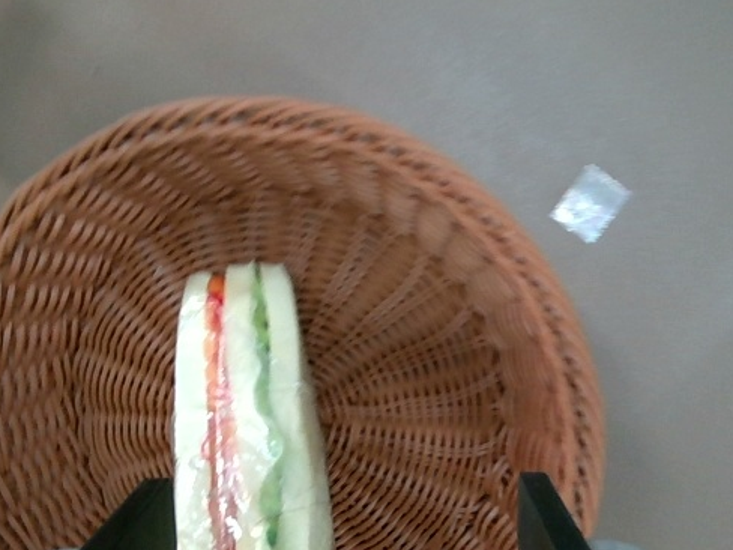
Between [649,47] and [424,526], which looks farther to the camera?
[424,526]

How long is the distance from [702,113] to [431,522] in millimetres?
235

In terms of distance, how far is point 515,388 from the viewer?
0.881ft

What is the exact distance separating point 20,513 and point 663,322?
1.072 feet

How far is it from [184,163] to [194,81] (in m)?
0.058

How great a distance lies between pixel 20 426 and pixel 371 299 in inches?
7.29

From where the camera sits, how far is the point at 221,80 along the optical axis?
0.289m

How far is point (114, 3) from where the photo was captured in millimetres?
290

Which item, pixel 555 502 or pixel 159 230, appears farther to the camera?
pixel 159 230

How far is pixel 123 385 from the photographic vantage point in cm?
30.2

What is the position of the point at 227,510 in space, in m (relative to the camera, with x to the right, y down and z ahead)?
(-0.048, 0.082, 0.205)

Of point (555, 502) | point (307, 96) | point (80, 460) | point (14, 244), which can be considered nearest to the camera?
point (555, 502)

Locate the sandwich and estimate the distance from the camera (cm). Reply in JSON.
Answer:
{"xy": [244, 459], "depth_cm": 21.5}

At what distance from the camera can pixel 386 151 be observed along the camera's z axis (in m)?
0.228

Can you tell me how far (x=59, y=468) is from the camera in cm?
30.5

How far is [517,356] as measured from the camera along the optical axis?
0.257 metres

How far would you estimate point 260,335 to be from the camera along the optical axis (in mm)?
245

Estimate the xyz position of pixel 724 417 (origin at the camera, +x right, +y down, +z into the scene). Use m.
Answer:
(0.177, 0.070, 0.281)
